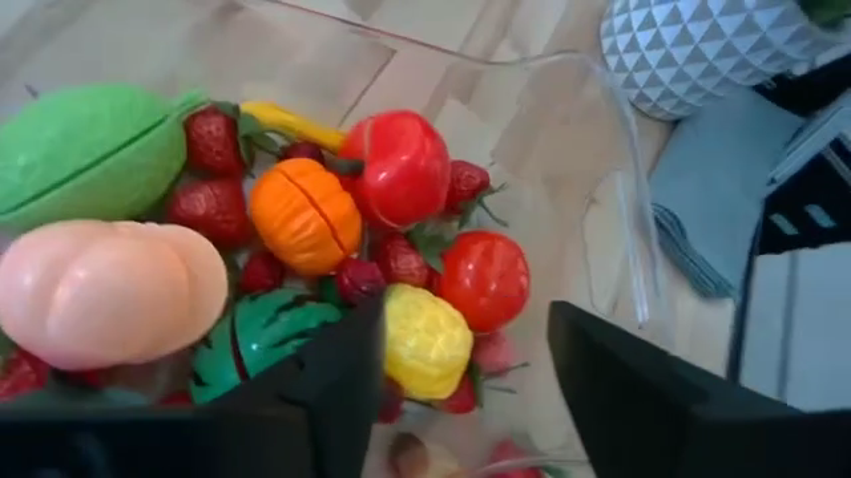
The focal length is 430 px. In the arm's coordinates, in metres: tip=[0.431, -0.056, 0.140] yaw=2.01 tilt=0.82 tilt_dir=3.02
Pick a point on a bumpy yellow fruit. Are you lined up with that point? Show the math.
Bumpy yellow fruit: at (426, 340)
Spot straight below the gripper: (326, 351)
Gap right in the image: about 0.031 m
Gap up in the image: about 0.002 m
Image right, in the arm's axes = (cos(yaw), sin(yaw)) = (cos(2.01), sin(2.01)) = (-0.425, 0.905)
Image up, in the arm's axes = (-sin(yaw), cos(yaw)) = (-0.905, -0.425)
Move = gap right * image right + gap up * image up = 0.031 * (-0.425, 0.905) + 0.002 * (-0.905, -0.425) = (-0.015, 0.027) m
Goal = tip + move = (0.431, -0.056) + (-0.015, 0.027) = (0.416, -0.029) m
Length of the move = sqrt((-0.015)^2 + 0.027^2) = 0.031 m
Lined up (within 0.02 m)? 0.031 >= 0.02, so no
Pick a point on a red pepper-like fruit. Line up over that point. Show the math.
Red pepper-like fruit: at (400, 165)
Spot straight below the gripper: (326, 351)
Gap right in the image: about 0.011 m
Gap up in the image: about 0.077 m
Image right, in the arm's axes = (cos(yaw), sin(yaw)) = (cos(2.01), sin(2.01)) = (-0.425, 0.905)
Image up, in the arm's axes = (-sin(yaw), cos(yaw)) = (-0.905, -0.425)
Move = gap right * image right + gap up * image up = 0.011 * (-0.425, 0.905) + 0.077 * (-0.905, -0.425) = (-0.074, -0.023) m
Goal = tip + move = (0.431, -0.056) + (-0.074, -0.023) = (0.357, -0.079) m
Length of the move = sqrt((-0.074)^2 + (-0.023)^2) = 0.077 m
Already lined up (within 0.02 m)? 0.077 >= 0.02, so no
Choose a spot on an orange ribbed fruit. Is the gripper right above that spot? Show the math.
Orange ribbed fruit: at (303, 215)
Spot straight below the gripper: (326, 351)
Gap right in the image: about -0.028 m
Gap up in the image: about 0.048 m
Image right, in the arm's axes = (cos(yaw), sin(yaw)) = (cos(2.01), sin(2.01)) = (-0.425, 0.905)
Image up, in the arm's axes = (-sin(yaw), cos(yaw)) = (-0.905, -0.425)
Move = gap right * image right + gap up * image up = -0.028 * (-0.425, 0.905) + 0.048 * (-0.905, -0.425) = (-0.032, -0.046) m
Goal = tip + move = (0.431, -0.056) + (-0.032, -0.046) = (0.399, -0.102) m
Length of the move = sqrt((-0.032)^2 + (-0.046)^2) = 0.056 m
Lined up (within 0.02 m)? 0.056 >= 0.02, so no
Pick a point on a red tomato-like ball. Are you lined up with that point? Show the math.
Red tomato-like ball: at (482, 280)
Spot straight below the gripper: (326, 351)
Gap right in the image: about 0.063 m
Gap up in the image: about 0.032 m
Image right, in the arm's axes = (cos(yaw), sin(yaw)) = (cos(2.01), sin(2.01)) = (-0.425, 0.905)
Image up, in the arm's axes = (-sin(yaw), cos(yaw)) = (-0.905, -0.425)
Move = gap right * image right + gap up * image up = 0.063 * (-0.425, 0.905) + 0.032 * (-0.905, -0.425) = (-0.056, 0.043) m
Goal = tip + move = (0.431, -0.056) + (-0.056, 0.043) = (0.375, -0.013) m
Length of the move = sqrt((-0.056)^2 + 0.043^2) = 0.071 m
Lined up (within 0.02 m)? 0.071 >= 0.02, so no
